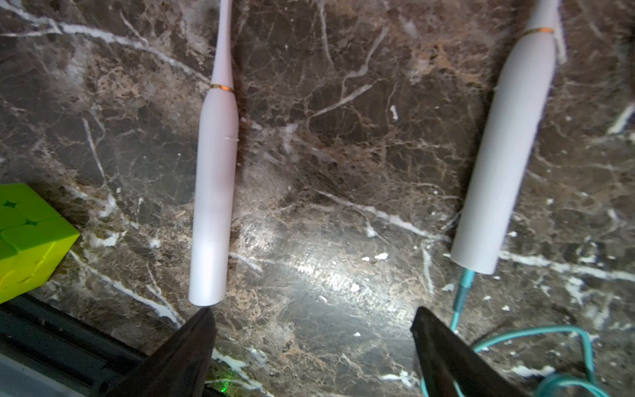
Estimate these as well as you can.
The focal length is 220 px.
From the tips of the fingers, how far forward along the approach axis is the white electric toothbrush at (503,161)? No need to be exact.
It's 62 mm.
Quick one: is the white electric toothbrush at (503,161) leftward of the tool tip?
Nope
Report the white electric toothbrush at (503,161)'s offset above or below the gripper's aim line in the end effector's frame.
The gripper should go 44 mm up.
